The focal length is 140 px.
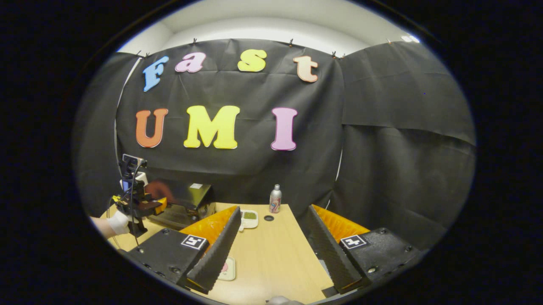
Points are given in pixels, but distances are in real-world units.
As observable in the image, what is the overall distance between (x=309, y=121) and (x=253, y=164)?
487mm

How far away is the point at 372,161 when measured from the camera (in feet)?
1.977

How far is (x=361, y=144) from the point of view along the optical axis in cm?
69.2

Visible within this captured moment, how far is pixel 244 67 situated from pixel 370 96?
0.857 m

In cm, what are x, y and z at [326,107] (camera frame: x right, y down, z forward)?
(38.2, -38.2, 83.9)

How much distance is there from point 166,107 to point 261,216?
1.002 m

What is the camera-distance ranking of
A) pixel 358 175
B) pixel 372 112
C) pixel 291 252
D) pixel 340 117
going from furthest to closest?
1. pixel 340 117
2. pixel 358 175
3. pixel 372 112
4. pixel 291 252

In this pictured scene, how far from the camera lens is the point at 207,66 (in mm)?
675

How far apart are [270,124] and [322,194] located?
0.686 metres

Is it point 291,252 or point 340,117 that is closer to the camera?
point 291,252

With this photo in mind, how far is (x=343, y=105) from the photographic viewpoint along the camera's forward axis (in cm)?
83.0

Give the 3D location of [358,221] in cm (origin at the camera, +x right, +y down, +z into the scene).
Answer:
(53.1, 46.1, 61.4)

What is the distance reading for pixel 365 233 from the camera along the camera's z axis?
0.066m

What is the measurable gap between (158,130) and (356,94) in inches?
53.84

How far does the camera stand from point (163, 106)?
636 millimetres

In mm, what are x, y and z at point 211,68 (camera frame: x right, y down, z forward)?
(-428, -702, 686)

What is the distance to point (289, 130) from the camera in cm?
82.6

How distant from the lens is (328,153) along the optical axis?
0.874 metres

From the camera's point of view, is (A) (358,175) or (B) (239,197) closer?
(A) (358,175)

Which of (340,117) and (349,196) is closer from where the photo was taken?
(349,196)

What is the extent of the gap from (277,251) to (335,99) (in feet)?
3.561

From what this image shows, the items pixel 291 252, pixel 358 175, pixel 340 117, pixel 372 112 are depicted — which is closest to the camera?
pixel 291 252

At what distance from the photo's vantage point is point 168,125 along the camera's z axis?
674 mm
